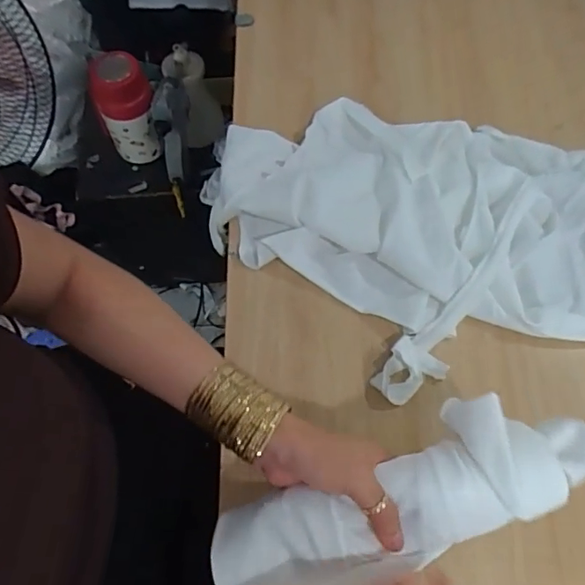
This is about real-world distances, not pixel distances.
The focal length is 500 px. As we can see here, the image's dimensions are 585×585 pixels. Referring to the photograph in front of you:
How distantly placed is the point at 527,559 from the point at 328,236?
0.34 meters

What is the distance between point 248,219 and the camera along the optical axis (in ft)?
1.79

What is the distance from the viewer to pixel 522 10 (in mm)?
660

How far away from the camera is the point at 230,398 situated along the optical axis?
374mm

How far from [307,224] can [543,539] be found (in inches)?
14.18

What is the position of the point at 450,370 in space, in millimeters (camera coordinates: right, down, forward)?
(155, 76, 491)

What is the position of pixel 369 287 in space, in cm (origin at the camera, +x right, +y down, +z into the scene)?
(7.9, -0.5, 51.2)

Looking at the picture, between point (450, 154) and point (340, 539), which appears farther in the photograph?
point (450, 154)

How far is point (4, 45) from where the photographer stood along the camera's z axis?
786 mm

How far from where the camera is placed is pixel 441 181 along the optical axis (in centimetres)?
52.4

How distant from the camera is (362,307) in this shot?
508 millimetres

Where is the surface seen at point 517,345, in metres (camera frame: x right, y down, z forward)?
(0.221, 0.052, 0.493)

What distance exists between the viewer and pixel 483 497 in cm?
33.0

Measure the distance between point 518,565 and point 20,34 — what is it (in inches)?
37.29

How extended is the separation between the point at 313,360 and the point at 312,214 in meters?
0.15

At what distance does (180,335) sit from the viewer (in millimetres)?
384

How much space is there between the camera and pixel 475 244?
0.51 metres

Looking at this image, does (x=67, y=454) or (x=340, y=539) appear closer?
(x=340, y=539)

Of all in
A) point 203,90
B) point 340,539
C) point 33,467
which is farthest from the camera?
point 203,90

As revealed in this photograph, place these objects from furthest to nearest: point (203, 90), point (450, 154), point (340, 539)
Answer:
point (203, 90) > point (450, 154) > point (340, 539)

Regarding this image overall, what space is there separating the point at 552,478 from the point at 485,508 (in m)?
0.05

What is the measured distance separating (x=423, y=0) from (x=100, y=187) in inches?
26.11

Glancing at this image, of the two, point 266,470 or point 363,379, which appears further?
point 363,379
